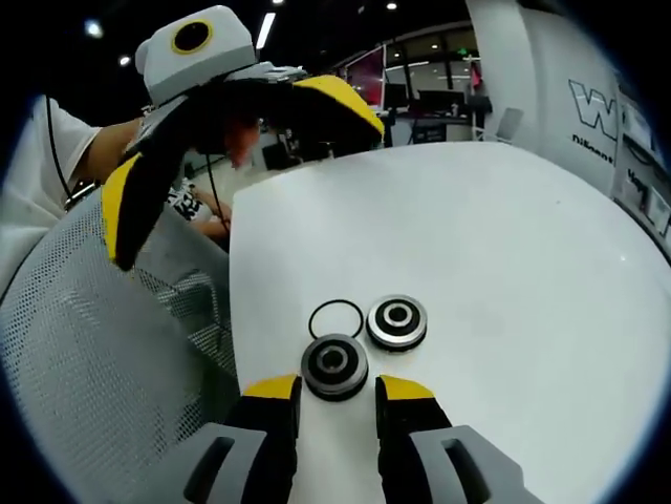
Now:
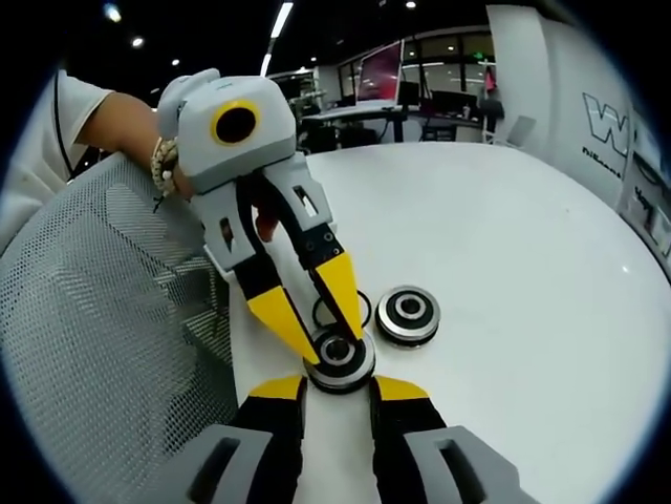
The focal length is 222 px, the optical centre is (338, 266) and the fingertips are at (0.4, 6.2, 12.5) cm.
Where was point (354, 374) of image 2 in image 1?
[348, 380]
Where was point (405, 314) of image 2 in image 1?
[393, 322]
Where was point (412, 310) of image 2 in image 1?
[400, 318]
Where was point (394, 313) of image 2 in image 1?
[383, 322]
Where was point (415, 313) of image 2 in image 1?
[403, 320]
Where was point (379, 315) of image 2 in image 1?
[369, 325]
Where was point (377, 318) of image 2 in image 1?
[368, 327]
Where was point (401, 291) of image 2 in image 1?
[388, 300]
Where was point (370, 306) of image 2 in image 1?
[362, 315]
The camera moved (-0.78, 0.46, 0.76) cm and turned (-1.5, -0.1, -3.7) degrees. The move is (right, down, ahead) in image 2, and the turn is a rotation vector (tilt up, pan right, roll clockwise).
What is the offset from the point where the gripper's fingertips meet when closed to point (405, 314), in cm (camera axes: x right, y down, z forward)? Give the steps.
Same point in image 1: (393, 322)
Lens distortion: small
Without the rotation = (393, 322) rotated by (1.5, 0.1, 3.7) degrees = (390, 319)
Shift in x = 390 − 405 = -15 px
Pixels from centre = 390 − 338 = 52 px
Depth = (focal length × move right − pixels from centre × move ahead) ÷ shift = (222 × (-0.78) − 52 × 0.76) ÷ (-15) = (-173.16 − 39.52) ÷ (-15) = -212.68 ÷ (-15) = 14.2 cm
Right of the camera ≈ 4.5 cm
Down from the camera ≈ 3.2 cm
From the fingertips = (right, down, depth) − fingertips = (4.5, 3.2, 14.2) − (0.4, 6.2, 12.5) = (4.1, -3.0, 1.7) cm
Between the fingers? no
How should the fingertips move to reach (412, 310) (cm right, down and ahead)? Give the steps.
Same point in image 1: (400, 318)
Lens distortion: small
Without the rotation = (400, 318) rotated by (1.5, 0.1, 3.7) degrees = (397, 316)
Shift in x = 397 − 412 = -15 px
Pixels from centre = 397 − 338 = 59 px
Depth = (focal length × move right − pixels from centre × move ahead) ÷ shift = (222 × (-0.78) − 59 × 0.76) ÷ (-15) = (-173.16 − 44.84) ÷ (-15) = -218 ÷ (-15) = 14.5 cm
Right of the camera ≈ 5.1 cm
Down from the camera ≈ 3.0 cm
From the fingertips = (right, down, depth) − fingertips = (5.1, 3.0, 14.5) − (0.4, 6.2, 12.5) = (4.7, -3.2, 2.0) cm
Between the fingers? no
